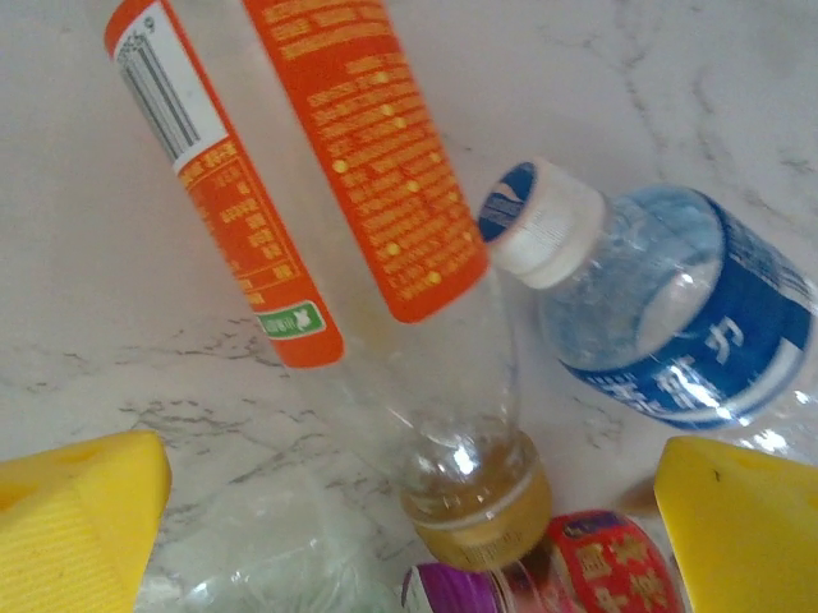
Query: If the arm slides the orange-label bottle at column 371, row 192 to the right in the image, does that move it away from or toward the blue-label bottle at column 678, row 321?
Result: Toward.
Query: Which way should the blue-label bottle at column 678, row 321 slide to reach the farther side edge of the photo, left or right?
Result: Left.
